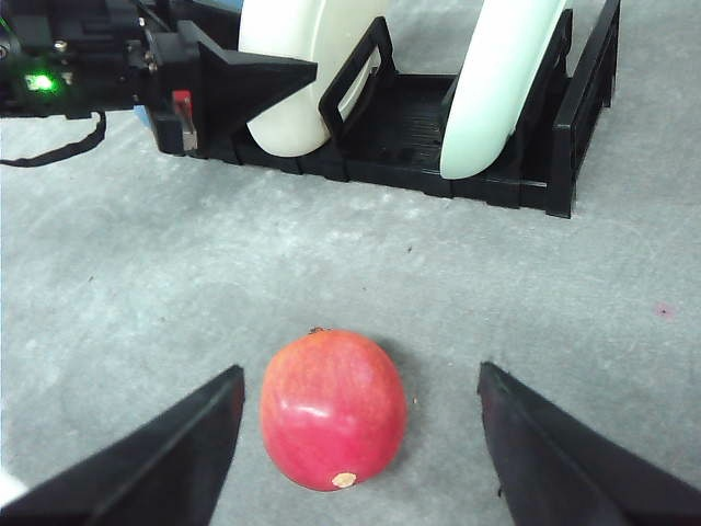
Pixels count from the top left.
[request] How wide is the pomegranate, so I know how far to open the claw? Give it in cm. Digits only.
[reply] 7.4
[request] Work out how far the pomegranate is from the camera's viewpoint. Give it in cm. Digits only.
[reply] 22.8
